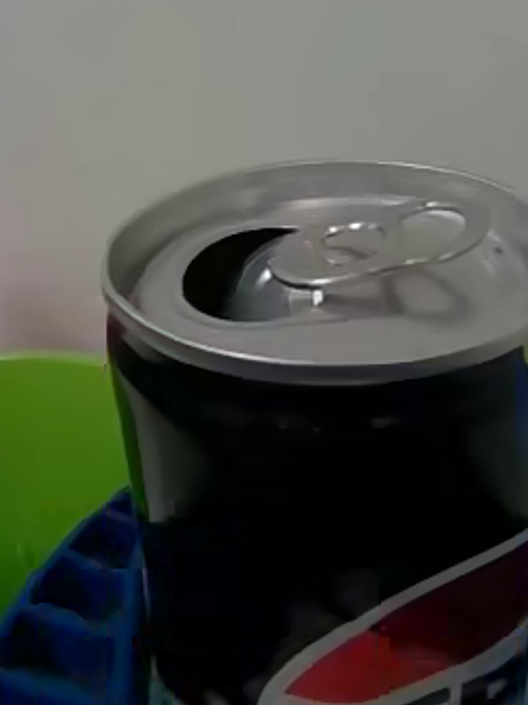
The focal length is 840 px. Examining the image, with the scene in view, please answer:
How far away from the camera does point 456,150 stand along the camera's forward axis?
0.238 m

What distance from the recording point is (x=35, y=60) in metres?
0.371

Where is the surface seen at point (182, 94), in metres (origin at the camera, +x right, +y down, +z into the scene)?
(-0.031, -0.098, 0.311)

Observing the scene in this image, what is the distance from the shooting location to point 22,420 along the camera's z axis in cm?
37.5

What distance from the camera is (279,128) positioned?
284mm

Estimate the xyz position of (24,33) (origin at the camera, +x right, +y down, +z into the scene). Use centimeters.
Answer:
(-10.7, -14.2, 36.6)

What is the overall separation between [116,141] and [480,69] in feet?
0.607

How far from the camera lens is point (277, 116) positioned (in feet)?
0.925

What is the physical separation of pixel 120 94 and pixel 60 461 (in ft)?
0.519

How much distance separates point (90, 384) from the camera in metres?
0.354

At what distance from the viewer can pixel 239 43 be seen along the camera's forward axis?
0.910ft

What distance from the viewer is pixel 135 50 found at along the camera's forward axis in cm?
31.8

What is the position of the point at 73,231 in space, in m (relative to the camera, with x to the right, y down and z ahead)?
(-0.094, -0.061, 0.418)

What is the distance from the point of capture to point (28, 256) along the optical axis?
460 millimetres
